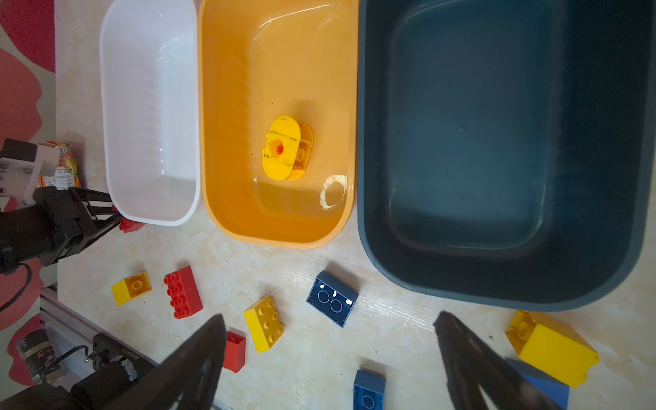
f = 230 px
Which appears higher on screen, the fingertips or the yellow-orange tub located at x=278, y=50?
the yellow-orange tub located at x=278, y=50

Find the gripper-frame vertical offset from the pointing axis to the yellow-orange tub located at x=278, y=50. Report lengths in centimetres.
up by 10.9 centimetres

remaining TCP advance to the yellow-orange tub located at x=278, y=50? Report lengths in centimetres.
25.0 centimetres

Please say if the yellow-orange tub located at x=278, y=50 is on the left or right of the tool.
left

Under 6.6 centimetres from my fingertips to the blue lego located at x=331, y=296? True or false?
false

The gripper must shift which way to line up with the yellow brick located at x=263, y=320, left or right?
left

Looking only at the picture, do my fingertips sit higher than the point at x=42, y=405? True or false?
true

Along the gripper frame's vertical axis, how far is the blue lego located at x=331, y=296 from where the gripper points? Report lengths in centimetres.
down by 11.7 centimetres

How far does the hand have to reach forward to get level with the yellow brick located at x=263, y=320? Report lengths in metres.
0.122 metres

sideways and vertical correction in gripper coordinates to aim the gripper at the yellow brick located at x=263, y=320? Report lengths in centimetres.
left by 7.9 centimetres, then down by 16.1 centimetres

